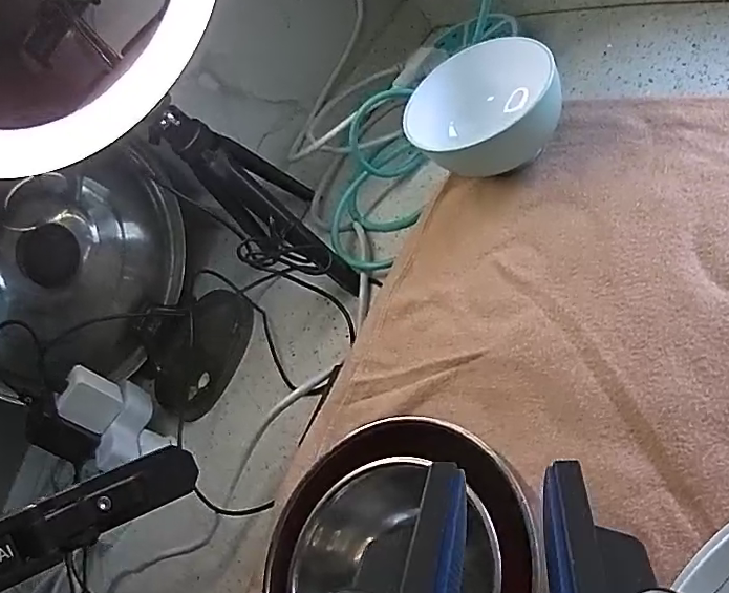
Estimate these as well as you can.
Pixel (67, 312) is how far from the camera? Its depth is about 617 millimetres.
what depth is pixel (259, 132) at Somewhere near 600 millimetres.
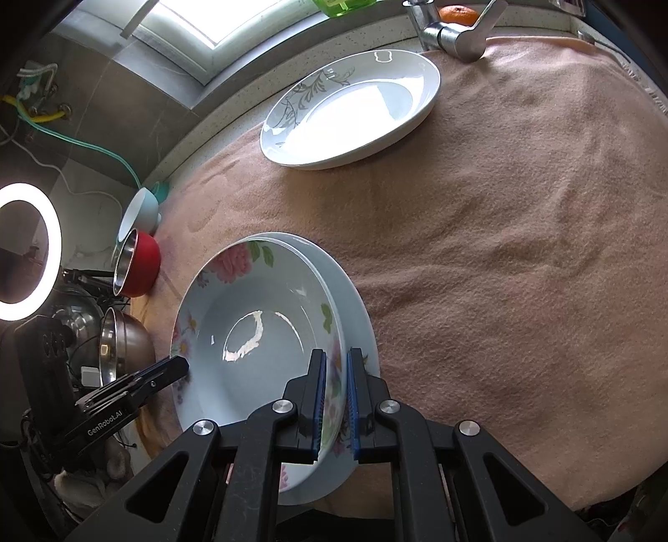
Pixel (526, 192) is how far from the camera? Its depth is about 123 millimetres.
what depth is pixel (271, 452) at Somewhere near 58 millimetres.
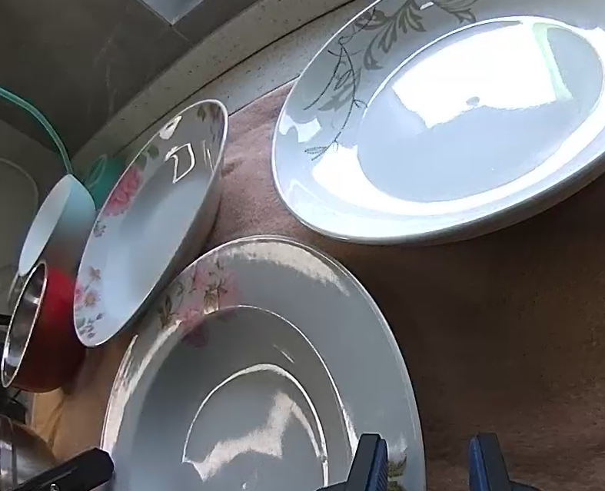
Pixel (147, 132) is how far from the camera? Its depth is about 615 millimetres.
what depth is pixel (81, 108) at Somewhere near 618 millimetres.
